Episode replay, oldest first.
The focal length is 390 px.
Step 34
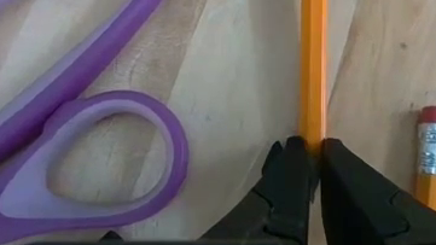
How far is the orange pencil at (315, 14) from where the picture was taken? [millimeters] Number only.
107

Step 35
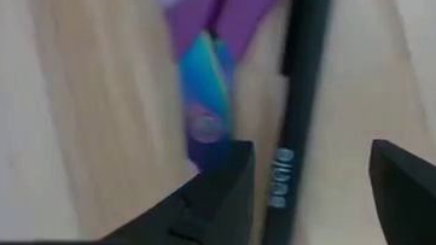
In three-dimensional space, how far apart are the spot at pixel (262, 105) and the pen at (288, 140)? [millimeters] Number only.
15

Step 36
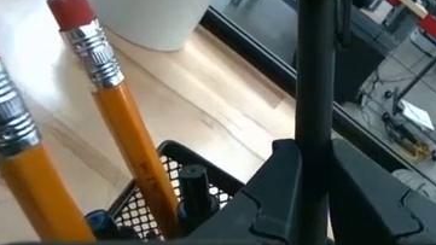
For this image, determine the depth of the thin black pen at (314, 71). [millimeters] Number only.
102

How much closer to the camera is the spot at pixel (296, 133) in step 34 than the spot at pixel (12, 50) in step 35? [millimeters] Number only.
42

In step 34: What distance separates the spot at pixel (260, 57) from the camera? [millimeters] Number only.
113

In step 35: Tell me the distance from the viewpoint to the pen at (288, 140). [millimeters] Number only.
120

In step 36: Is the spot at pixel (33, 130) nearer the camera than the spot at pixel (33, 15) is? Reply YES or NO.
YES

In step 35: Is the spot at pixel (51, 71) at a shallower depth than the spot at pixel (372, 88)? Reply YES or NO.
NO

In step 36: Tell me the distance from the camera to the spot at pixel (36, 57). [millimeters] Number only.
274

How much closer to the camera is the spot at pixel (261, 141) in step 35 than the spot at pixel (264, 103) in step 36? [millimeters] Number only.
255

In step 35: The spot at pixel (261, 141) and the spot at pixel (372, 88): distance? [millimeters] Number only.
40

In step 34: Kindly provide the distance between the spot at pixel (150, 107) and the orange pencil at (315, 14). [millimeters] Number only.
52

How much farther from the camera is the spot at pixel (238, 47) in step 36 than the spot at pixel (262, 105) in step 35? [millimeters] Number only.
297

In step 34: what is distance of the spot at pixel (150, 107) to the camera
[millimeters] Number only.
106

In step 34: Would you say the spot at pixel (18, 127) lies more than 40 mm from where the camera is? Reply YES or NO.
YES

